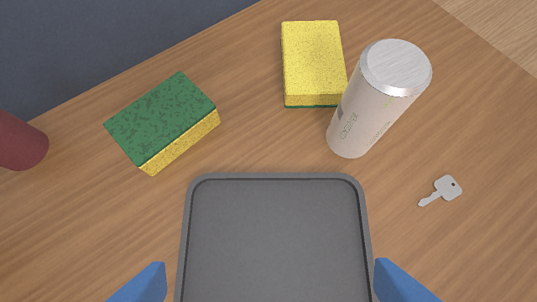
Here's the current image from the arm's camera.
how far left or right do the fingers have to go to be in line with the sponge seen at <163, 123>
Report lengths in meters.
For the sponge seen at <163, 123>: 0.111 meters left.
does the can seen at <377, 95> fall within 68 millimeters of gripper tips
No.
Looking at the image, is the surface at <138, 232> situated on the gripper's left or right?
Left.
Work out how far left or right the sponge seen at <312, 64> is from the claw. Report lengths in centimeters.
Roughly 5.3 centimeters right for the sponge seen at <312, 64>.
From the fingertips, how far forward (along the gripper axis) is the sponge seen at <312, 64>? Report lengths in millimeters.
It's 243 millimeters.
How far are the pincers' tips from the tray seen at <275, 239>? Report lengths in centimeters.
Looks like 17.8 centimeters.
